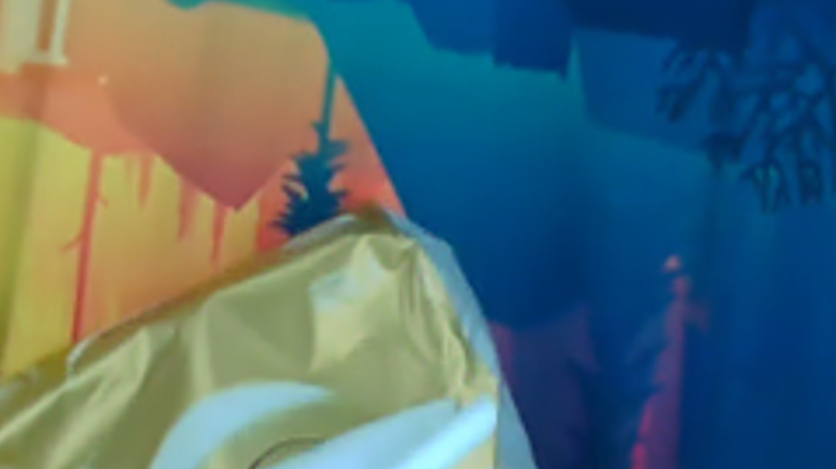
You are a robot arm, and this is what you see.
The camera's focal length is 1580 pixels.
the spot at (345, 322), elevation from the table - 5 cm
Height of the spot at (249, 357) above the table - 5 cm
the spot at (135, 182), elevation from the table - 0 cm
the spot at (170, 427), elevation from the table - 5 cm
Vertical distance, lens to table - 41 cm
